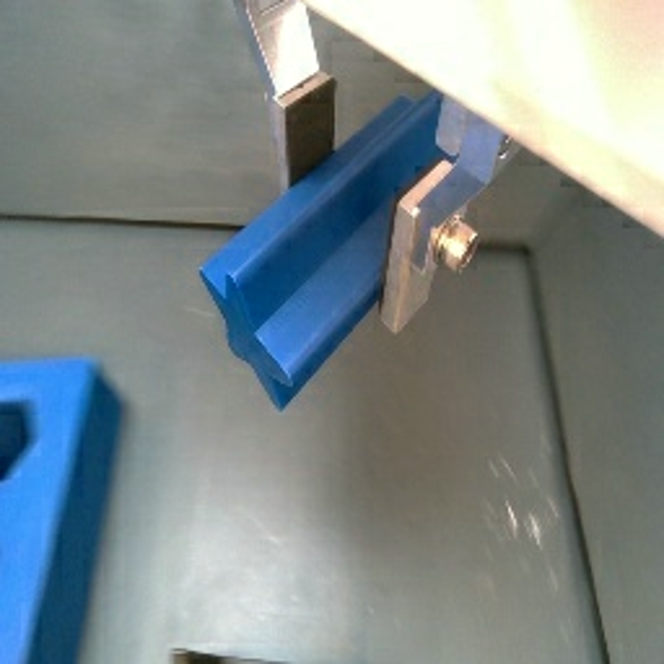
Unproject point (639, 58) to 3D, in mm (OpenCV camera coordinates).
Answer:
(44, -29, 56)

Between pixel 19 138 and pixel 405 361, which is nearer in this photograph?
pixel 405 361

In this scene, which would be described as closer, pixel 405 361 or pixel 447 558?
pixel 447 558

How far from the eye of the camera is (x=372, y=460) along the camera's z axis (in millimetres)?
283

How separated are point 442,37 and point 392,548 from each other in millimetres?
236

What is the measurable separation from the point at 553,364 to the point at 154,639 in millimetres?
304

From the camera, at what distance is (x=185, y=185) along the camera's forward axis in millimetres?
362

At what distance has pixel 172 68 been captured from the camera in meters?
0.340

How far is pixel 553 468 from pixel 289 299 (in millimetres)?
239

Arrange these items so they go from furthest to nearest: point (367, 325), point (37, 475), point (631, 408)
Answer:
point (367, 325) → point (631, 408) → point (37, 475)

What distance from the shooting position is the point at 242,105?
0.343 metres

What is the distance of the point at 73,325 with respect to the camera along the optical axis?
1.095 feet

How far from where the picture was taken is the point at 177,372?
0.315 meters

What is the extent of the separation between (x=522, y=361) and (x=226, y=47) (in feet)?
0.999

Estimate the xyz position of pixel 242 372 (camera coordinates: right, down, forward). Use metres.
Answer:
(-0.063, 0.022, 0.313)

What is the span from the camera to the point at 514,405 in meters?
0.298

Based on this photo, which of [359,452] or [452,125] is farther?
[359,452]

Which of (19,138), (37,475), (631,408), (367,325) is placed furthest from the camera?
(19,138)

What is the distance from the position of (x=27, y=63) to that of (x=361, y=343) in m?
0.340

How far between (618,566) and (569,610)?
34 mm

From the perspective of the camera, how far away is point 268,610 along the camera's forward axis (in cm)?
24.6

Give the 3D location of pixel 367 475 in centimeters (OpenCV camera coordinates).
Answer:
(2.9, 7.3, 27.9)

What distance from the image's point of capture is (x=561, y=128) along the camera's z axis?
0.063 metres
